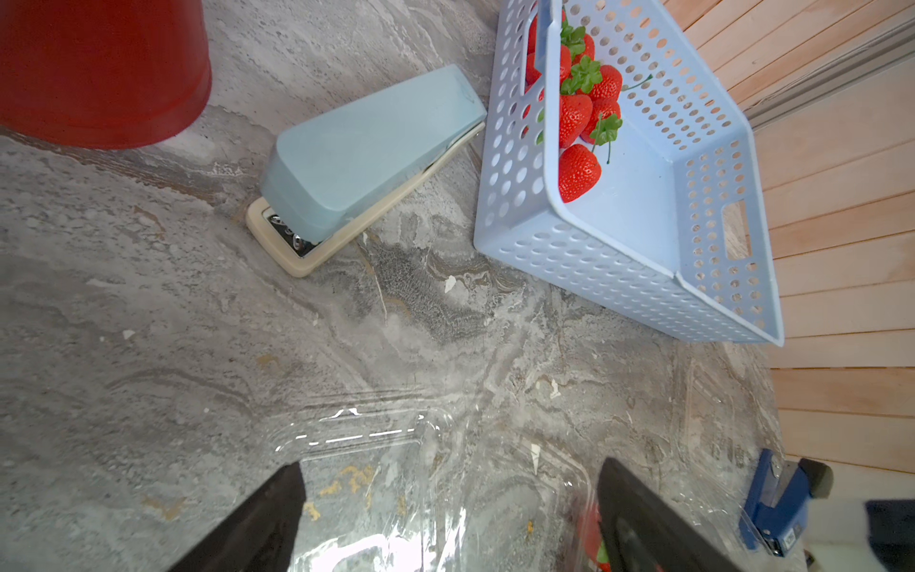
the pale-blue stapler L/R of the gripper: left
end effector approach distance the pale-blue stapler (cm): 8.1
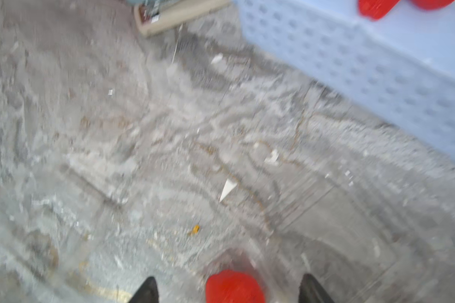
end effector approach distance the strawberry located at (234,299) (cm): 4.8
